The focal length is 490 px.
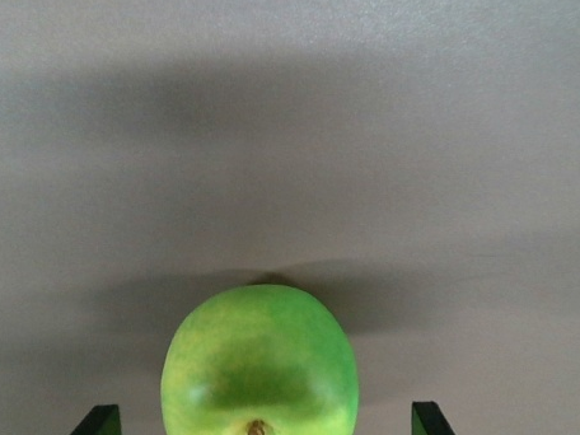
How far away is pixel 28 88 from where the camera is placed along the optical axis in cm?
20.5

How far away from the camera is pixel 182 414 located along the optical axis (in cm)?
17.8

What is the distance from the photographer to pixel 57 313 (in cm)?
24.0

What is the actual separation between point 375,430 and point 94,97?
211mm

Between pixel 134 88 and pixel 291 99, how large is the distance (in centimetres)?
6.5

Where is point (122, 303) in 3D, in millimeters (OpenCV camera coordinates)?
(-80, 41, 237)

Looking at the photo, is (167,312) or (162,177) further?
(167,312)

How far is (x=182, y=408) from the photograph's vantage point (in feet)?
0.58

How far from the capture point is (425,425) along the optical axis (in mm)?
130

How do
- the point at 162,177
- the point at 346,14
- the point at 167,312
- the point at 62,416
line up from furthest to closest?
the point at 62,416, the point at 167,312, the point at 162,177, the point at 346,14

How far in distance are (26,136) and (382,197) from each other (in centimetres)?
15.5

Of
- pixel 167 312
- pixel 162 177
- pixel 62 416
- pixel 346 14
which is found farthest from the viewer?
pixel 62 416

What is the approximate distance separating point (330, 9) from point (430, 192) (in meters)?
0.09

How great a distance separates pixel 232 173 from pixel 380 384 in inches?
5.08

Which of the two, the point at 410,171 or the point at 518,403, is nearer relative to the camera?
the point at 410,171

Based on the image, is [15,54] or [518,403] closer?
[15,54]

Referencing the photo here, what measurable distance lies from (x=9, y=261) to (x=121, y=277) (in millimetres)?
53

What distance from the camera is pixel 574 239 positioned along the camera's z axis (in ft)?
0.70

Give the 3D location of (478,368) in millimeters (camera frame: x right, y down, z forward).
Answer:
(93, 75, 239)

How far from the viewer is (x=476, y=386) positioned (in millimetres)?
242

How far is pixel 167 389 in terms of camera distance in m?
0.18

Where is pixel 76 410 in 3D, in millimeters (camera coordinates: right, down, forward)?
(-113, 103, 259)

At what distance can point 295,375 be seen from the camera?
0.571 feet
